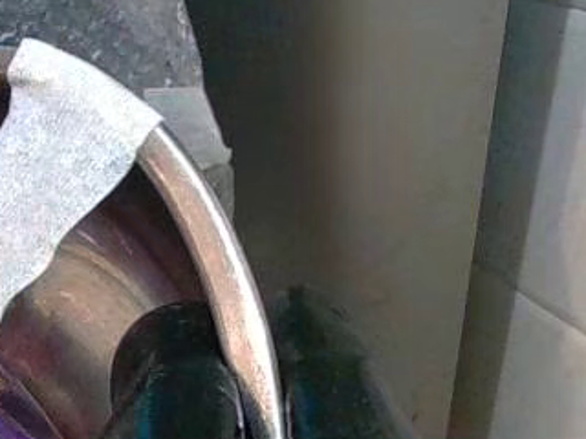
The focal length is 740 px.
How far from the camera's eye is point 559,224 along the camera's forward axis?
0.60 m

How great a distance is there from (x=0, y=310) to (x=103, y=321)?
3.4 centimetres

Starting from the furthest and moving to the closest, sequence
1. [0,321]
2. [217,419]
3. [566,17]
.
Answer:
[566,17] > [0,321] > [217,419]

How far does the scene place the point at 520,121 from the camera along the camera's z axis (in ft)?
2.01

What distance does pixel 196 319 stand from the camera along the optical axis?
0.294 feet

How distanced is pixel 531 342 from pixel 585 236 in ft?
0.36

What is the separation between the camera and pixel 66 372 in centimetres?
13.0

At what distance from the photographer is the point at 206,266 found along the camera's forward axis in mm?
88

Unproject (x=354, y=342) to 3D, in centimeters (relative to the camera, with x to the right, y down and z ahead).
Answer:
(0.7, 1.4, 8.2)

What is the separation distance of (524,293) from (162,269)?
565 millimetres

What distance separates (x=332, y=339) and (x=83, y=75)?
0.193 ft

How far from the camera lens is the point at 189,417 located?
6.6 cm

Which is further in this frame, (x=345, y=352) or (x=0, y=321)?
(x=0, y=321)

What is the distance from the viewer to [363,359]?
0.08 metres

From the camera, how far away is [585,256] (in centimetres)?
58.6

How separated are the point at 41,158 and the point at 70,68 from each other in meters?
0.01

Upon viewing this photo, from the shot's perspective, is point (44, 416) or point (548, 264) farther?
point (548, 264)

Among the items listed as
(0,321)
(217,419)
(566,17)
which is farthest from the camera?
(566,17)

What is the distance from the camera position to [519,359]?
2.169 ft

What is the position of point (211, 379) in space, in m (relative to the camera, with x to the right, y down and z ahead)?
(-0.008, 0.016, 0.072)

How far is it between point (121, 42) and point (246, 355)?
10.28 inches

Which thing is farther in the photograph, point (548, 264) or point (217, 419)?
point (548, 264)

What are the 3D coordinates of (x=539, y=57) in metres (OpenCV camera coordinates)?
(0.179, -0.118, 0.588)
